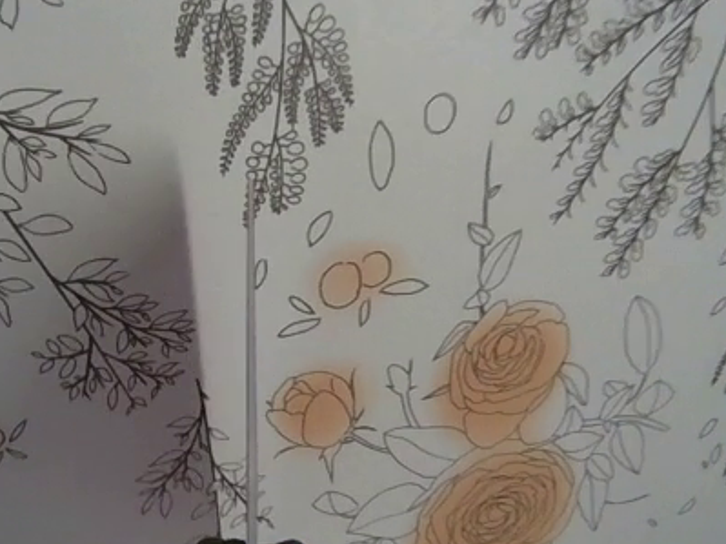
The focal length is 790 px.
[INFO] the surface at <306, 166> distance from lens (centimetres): 12.3
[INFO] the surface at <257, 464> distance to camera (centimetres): 14.6
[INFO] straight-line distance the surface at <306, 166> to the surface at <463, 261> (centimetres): 3.6
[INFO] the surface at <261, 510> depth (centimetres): 15.2
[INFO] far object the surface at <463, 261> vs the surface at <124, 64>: surface at <463, 261>
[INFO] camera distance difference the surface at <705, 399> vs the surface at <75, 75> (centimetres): 8.4
